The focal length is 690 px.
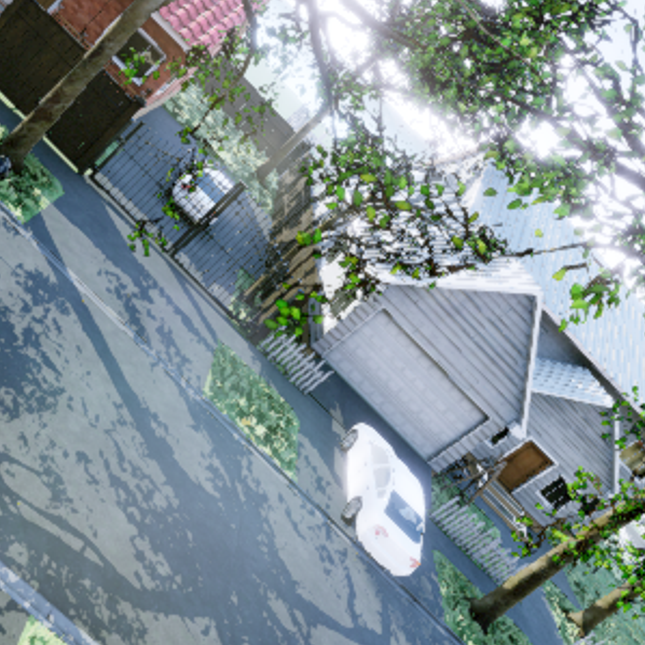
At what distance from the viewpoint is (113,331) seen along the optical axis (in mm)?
14008

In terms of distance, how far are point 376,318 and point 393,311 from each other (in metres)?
0.57

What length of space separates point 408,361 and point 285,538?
8843 mm

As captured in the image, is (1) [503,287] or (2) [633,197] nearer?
(2) [633,197]

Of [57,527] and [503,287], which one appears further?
[503,287]

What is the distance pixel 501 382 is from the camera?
22271mm

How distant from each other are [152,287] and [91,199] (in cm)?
291

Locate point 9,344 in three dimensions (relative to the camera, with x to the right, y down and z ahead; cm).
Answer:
(-522, 34, 1098)

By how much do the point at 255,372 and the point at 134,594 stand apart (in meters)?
8.78

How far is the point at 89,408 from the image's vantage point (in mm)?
11713

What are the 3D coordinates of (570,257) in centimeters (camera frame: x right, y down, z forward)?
(1080, -309, 3230)

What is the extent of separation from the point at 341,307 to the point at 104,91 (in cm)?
990

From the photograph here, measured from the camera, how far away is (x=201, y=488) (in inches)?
514

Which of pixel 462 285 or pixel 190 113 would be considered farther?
pixel 190 113

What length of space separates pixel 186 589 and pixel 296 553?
12.5 ft

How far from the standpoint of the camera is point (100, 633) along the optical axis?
358 inches

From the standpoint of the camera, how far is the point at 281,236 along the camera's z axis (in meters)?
26.9

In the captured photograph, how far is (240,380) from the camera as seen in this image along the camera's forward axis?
56.9 ft

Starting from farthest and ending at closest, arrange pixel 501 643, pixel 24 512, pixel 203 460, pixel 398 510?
pixel 501 643
pixel 398 510
pixel 203 460
pixel 24 512

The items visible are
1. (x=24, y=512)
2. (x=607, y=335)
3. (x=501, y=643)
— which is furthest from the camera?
(x=607, y=335)

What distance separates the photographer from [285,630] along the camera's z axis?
1248cm

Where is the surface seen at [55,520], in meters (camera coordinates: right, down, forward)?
(-3.75, 2.72, 9.54)

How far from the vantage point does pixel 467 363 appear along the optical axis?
2196 centimetres
